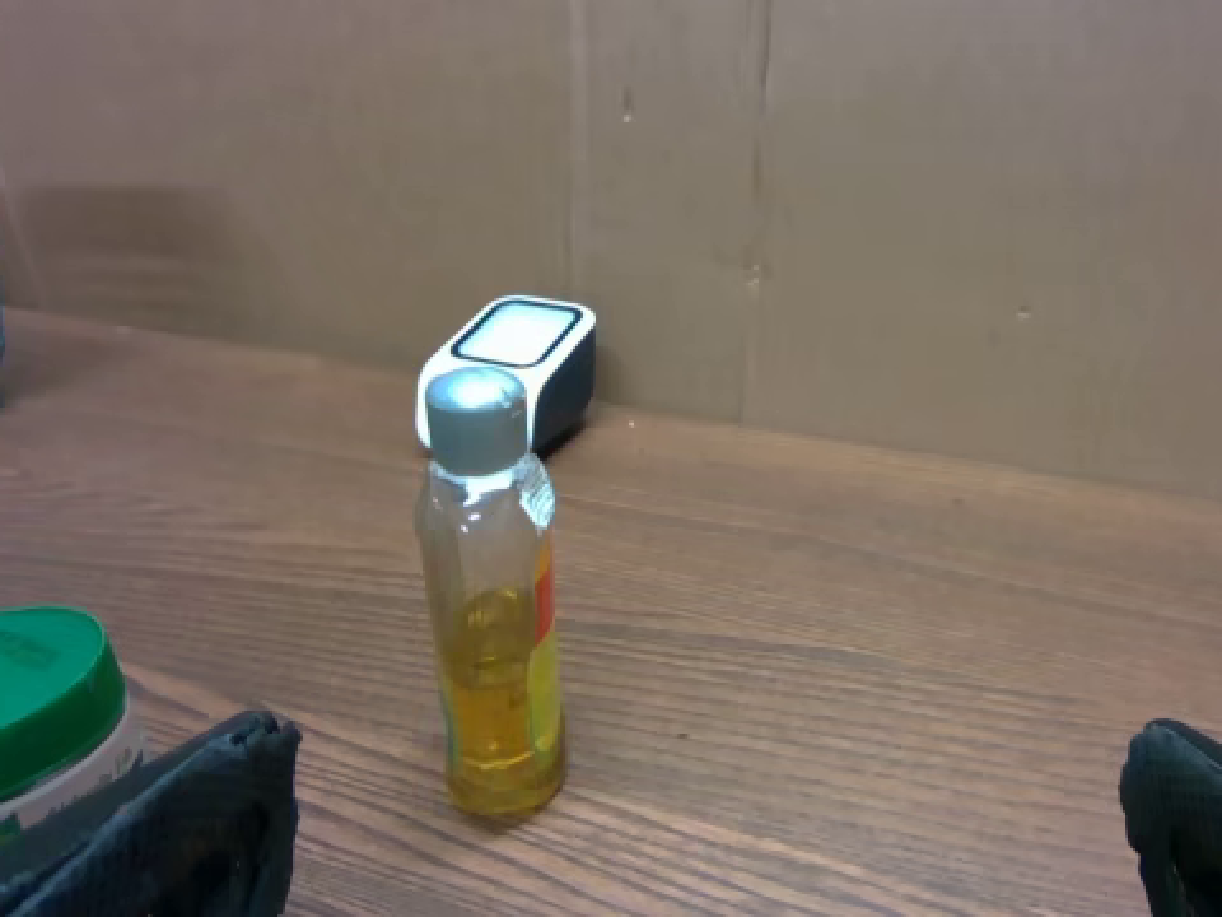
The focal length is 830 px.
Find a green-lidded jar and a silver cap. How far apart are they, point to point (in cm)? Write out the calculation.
Green-lidded jar: pixel (16, 701), depth ~ 23.3 cm
Silver cap: pixel (477, 421), depth ~ 25.4 cm
Gap across the image ~ 14.9 cm
Depth gap = 25.4 - 23.3 = 2.1 cm
Straight-line distance = sqrt(gap across the image**2 + depth gap**2) = sqrt(14.9**2 + 2.1**2) = 15.0 cm
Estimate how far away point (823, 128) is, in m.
0.56
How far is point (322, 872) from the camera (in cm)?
28.2
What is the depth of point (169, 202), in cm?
74.3
